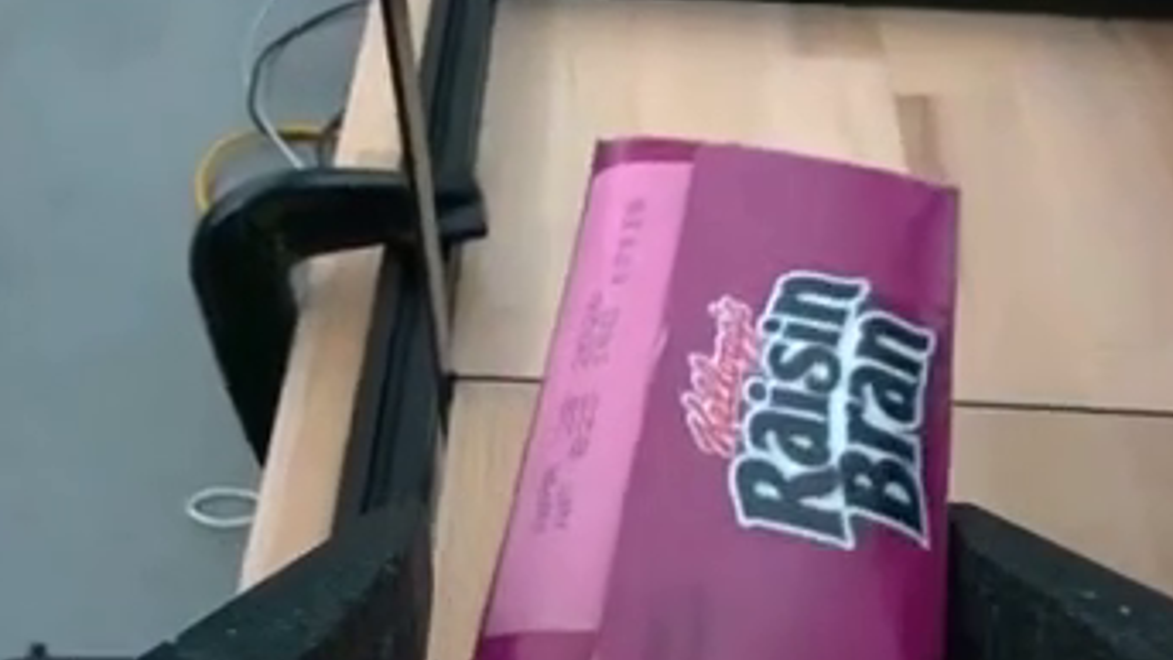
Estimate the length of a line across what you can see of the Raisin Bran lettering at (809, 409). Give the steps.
Real size ≈ 2.2 cm
Edges: (682, 404), (921, 414)
Apparent size = √((921 − 682)² + (414 − 404)²) = 239 px
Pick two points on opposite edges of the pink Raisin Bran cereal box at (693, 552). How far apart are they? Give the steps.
Real size ≈ 3.7 cm
Edges: (504, 547), (941, 560)
Apparent size = √((941 − 504)² + (560 − 547)²) = 437 px
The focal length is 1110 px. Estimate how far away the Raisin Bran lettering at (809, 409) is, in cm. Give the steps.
Depth = focal length × real size / apparent size = 1110 × 2.2 / 239 = 10.2 cm
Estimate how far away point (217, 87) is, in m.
1.595
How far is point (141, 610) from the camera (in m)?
1.138
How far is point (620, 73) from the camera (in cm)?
37.9
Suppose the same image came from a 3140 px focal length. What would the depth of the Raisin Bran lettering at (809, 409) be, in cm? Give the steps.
Depth = focal length × real size / apparent size = 3140 × 2.2 / 239 = 28.9 cm
